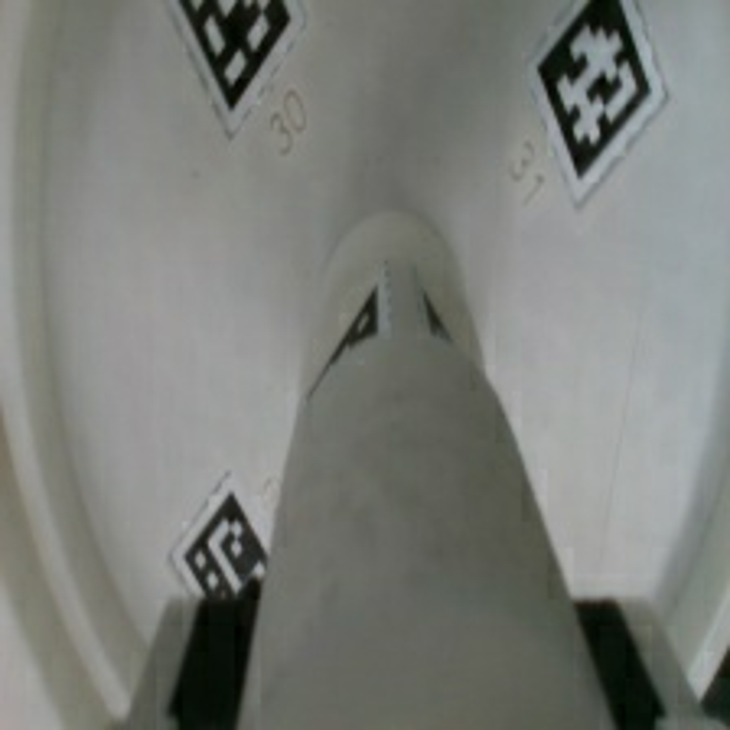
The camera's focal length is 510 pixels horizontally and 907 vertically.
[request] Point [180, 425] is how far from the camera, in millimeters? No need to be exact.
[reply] Approximately 147 mm
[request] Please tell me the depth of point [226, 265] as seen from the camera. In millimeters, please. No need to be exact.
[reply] Approximately 139 mm
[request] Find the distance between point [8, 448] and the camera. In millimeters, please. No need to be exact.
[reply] Approximately 136 mm
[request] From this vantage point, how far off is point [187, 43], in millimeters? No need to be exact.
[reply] Approximately 128 mm
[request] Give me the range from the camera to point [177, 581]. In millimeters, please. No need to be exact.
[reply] Approximately 157 mm
